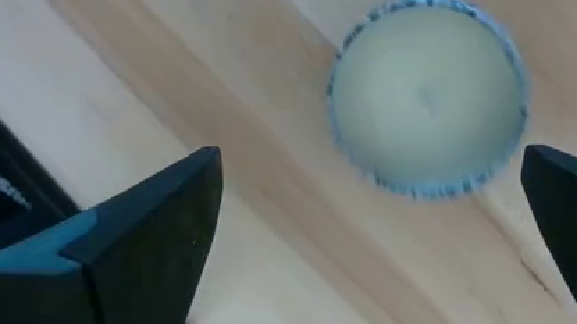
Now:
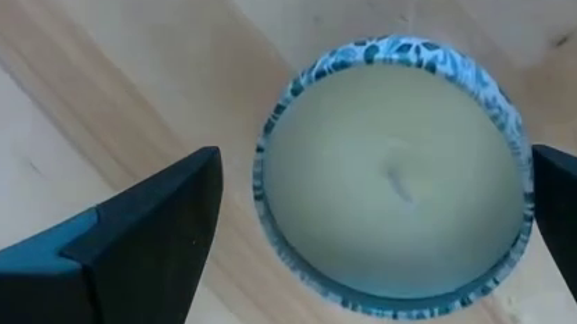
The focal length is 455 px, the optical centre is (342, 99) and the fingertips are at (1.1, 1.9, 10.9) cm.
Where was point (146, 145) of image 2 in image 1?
[195, 89]
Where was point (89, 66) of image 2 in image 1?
[148, 28]
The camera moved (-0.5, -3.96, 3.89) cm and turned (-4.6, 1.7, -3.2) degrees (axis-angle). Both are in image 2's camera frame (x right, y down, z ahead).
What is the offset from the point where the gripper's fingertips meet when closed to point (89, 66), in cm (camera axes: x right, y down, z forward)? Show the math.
Same point in image 1: (148, 28)
Lens distortion: small
Without the rotation = (148, 28) rotated by (4.6, -1.7, 3.2) degrees = (134, -23)
Parallax in y = -23 - 66 = -89 px
Pixels from centre = -23 - 99 = -122 px
Depth = (focal length × move down - pixels from centre × move ahead) / parallax = (455 × (-3.96) - (-122) × 3.89) / (-89) = (-1801.8 - (-474.58)) / (-89) = -1327.22 / (-89) = 14.9 cm
Right of the camera = (x - centre x) × depth / focal length = (89 - 342) × 14.9 / 455 = -8.3 cm
Down from the camera = (y - centre y) × depth / focal length = (66 - 99) × 14.9 / 455 = -1.1 cm
From the fingertips = (right, down, depth) - fingertips = (-8.3, -1.1, 14.9) - (1.1, 1.9, 10.9) = (-9.4, -3.0, 4.0) cm
Would the fingertips close on that exact spot? no
